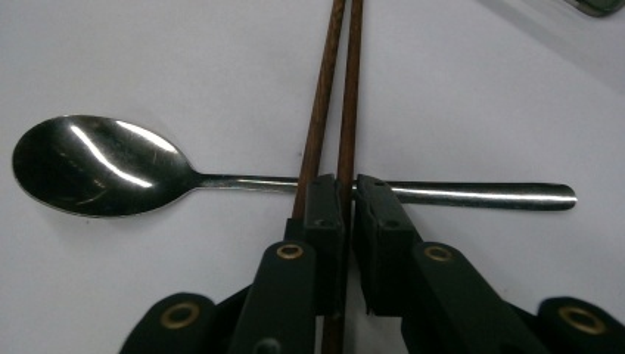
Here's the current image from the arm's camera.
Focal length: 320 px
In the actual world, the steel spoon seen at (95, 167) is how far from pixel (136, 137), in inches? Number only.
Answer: 0.6
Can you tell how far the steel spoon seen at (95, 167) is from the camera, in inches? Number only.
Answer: 4.1
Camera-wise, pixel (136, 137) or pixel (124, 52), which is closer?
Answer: pixel (136, 137)
